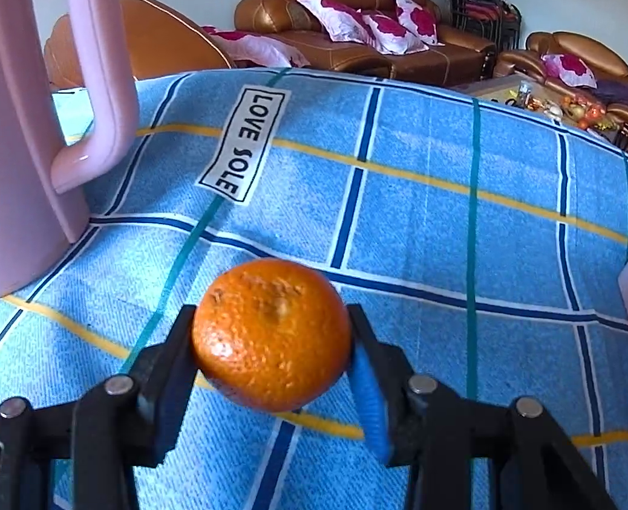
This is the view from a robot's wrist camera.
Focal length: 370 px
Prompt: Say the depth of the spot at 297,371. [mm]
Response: 90 mm

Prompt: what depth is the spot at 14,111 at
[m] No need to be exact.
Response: 0.13 m

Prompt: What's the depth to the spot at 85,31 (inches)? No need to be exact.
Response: 5 in

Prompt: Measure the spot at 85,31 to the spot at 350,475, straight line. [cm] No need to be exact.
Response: 22 cm

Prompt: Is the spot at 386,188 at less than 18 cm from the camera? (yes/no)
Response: no

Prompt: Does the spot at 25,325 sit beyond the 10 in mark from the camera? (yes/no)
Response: no

